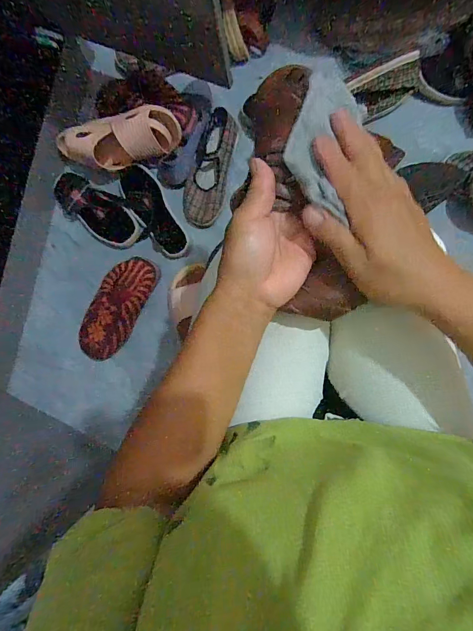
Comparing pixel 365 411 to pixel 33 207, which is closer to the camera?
pixel 365 411

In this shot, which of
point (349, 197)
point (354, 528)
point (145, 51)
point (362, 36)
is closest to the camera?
point (354, 528)

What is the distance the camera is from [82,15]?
2.396 feet

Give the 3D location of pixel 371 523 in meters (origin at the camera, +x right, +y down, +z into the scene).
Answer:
(0.080, 0.123, 0.204)

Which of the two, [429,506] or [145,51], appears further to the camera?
[145,51]

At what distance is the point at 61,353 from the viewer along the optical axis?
85.4 cm

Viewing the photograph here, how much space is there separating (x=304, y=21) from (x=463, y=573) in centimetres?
89.5

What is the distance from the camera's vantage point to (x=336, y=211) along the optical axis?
0.253 m

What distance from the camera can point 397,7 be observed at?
1.984ft

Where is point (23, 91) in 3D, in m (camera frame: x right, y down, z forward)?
(-0.440, -0.462, 0.712)

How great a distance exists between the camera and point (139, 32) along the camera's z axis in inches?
28.46

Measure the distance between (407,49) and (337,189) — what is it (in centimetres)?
62.5

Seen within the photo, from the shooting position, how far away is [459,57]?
636 mm

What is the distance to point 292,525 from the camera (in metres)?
0.209

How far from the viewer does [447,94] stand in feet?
2.220

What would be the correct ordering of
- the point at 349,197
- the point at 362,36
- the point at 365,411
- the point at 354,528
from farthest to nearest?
the point at 362,36
the point at 365,411
the point at 349,197
the point at 354,528

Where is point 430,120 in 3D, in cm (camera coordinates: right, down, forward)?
(39.6, -39.7, 70.1)

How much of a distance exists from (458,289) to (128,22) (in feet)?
2.794

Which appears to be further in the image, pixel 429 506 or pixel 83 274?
pixel 83 274

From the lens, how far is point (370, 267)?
247 millimetres

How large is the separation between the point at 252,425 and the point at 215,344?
107 millimetres

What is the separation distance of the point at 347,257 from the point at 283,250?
0.183 ft

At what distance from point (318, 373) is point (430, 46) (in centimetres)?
67.5
